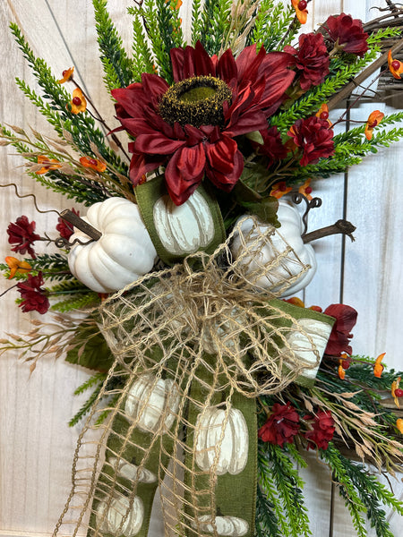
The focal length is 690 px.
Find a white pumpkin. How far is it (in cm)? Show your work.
Position in the image: (273, 251)
Edges: (244, 217), (305, 286)
Apparent span = √((305 - 244)² + (286 - 217)²) = 92 px
Real span ≈ 8.5 cm
Depth = focal length · real span / apparent span = 690 · 8.5 / 92 = 63.8 cm
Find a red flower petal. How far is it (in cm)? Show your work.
Position in the image: (184, 173)
Edges: (174, 202), (200, 143)
Apparent span = √((200 - 174)² + (202 - 143)²) = 64 px
Real span ≈ 5.5 cm
Depth = focal length · real span / apparent span = 690 · 5.5 / 64 = 59.3 cm
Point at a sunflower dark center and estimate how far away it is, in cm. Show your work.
Position in the image: (195, 101)
Edges: (159, 109), (231, 94)
Apparent span = √((231 - 159)² + (109 - 94)²) = 74 px
Real span ≈ 6.3 cm
Depth = focal length · real span / apparent span = 690 · 6.3 / 74 = 58.7 cm
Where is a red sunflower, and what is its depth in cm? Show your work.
Position in the image: (201, 115)
Edges: (130, 167), (289, 55)
Apparent span = √((289 - 130)² + (167 - 55)²) = 194 px
Real span ≈ 16.7 cm
Depth = focal length · real span / apparent span = 690 · 16.7 / 194 = 59.4 cm
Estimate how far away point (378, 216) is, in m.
0.718
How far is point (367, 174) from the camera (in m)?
0.716
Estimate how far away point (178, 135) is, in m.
0.585
